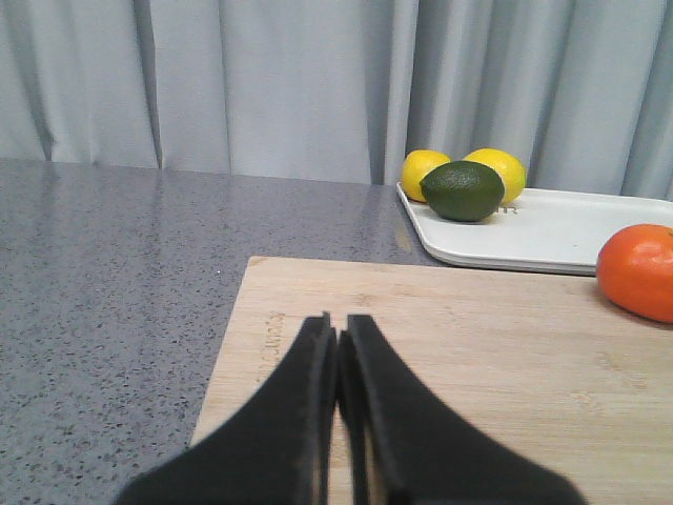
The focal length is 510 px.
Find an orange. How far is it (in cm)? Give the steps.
Pixel: (638, 271)
Edge pixels: (634, 224), (634, 312)
Size in the image = 312 - 224 = 88 px
Real size: about 6.2 cm
Depth = focal length * real size / size in the image = 510 * 6.2 / 88 = 35.9 cm
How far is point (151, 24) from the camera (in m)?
0.619
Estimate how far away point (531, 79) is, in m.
0.682
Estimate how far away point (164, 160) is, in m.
0.677
